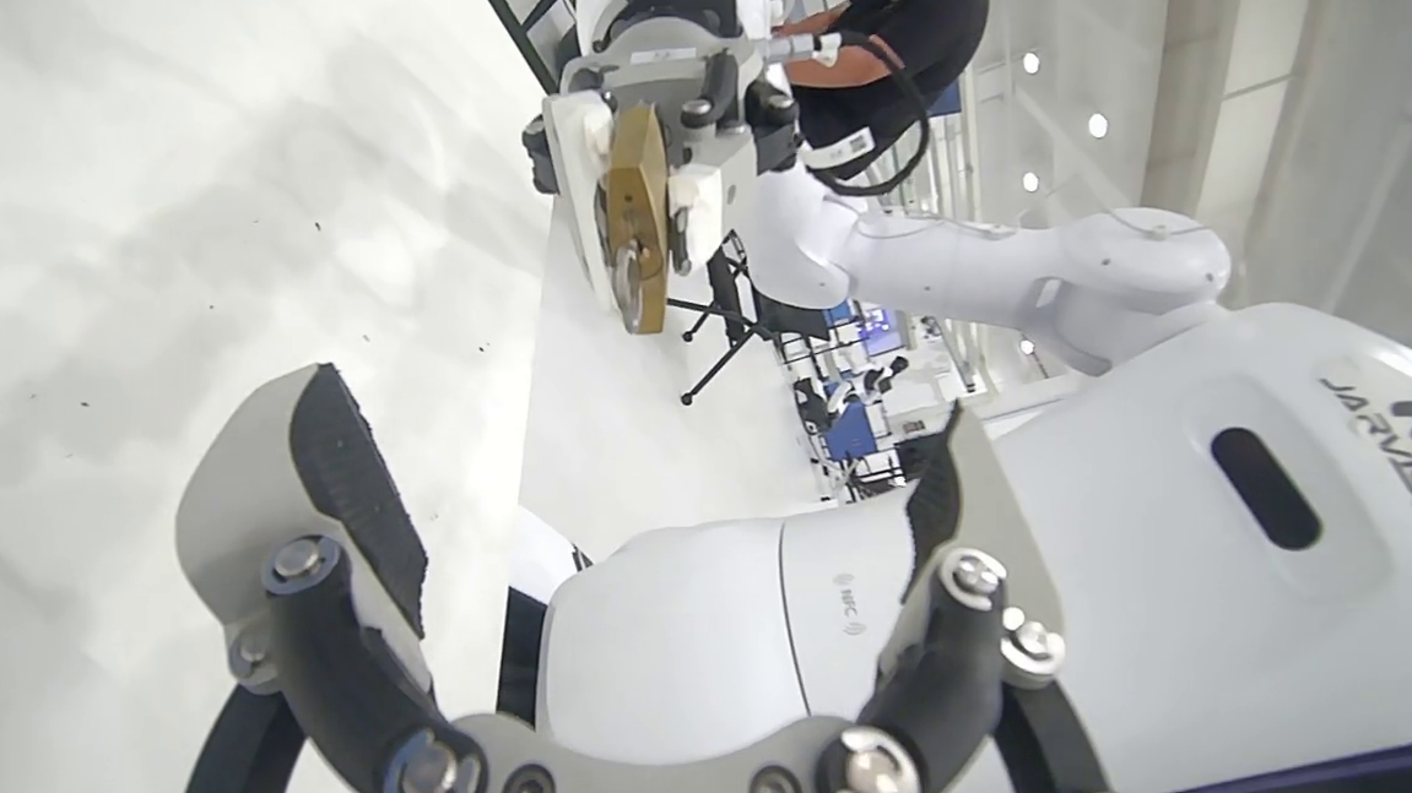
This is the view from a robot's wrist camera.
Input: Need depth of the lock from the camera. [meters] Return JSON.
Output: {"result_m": 0.130}
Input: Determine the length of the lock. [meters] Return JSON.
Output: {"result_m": 0.054}
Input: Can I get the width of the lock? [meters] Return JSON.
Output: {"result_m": 0.014}
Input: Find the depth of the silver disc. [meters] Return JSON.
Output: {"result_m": 0.138}
